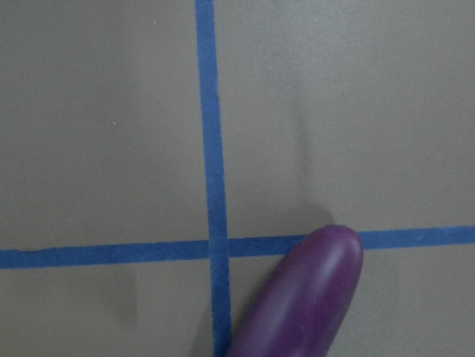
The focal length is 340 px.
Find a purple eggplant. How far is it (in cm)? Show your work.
Position in the image: (304, 305)
Opposite edges: (264, 282), (344, 316)
Apparent size = √((344 − 264)² + (316 − 282)²) = 87 px
True size ≈ 3.9 cm
Distance = focal length × true size / apparent size = 340 × 3.9 / 87 = 15.2 cm
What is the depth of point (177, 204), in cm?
18.2
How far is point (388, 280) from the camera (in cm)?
18.6
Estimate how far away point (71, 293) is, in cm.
17.9
